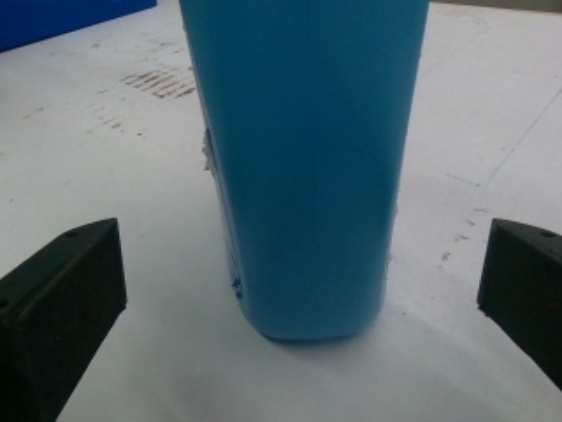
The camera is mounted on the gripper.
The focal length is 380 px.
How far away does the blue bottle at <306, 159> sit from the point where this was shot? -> Roughly 71 mm.
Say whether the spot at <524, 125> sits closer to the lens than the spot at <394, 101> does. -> no
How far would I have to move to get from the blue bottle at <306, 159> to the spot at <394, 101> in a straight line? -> They're about 18 mm apart.
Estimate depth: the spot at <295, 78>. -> Depth: 62 mm.
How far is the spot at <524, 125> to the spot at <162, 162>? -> Best guess: 183 mm.
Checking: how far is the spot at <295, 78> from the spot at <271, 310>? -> 62 mm
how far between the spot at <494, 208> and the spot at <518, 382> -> 71 mm or so.
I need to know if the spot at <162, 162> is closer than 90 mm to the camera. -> no
